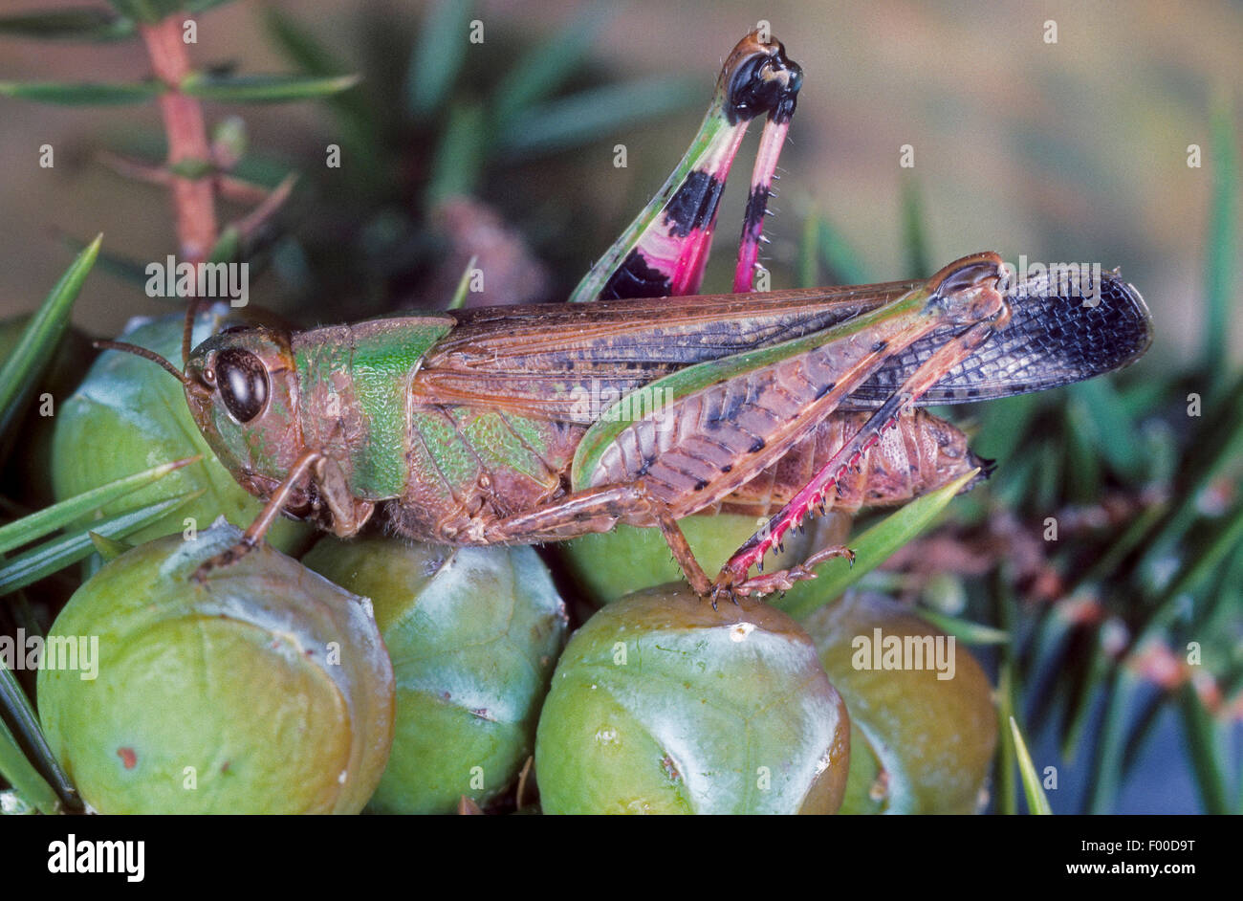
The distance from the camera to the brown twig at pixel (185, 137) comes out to 4.4 centimetres.
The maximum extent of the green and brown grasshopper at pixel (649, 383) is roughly 2.8 centimetres.
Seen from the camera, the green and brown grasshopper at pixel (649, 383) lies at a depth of 3.9 centimetres.
